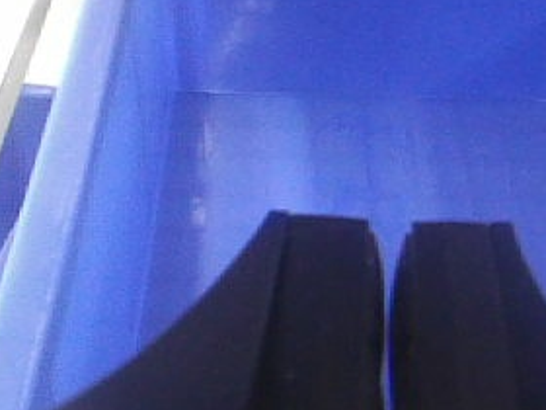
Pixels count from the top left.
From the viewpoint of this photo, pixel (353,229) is 11.3 centimetres away.
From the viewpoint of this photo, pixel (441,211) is 56.7 centimetres away.
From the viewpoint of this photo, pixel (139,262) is 49.7 centimetres away.
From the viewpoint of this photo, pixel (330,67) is 61.8 centimetres away.
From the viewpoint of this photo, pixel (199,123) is 61.3 centimetres away.
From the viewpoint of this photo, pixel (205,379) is 8.4 centimetres away.
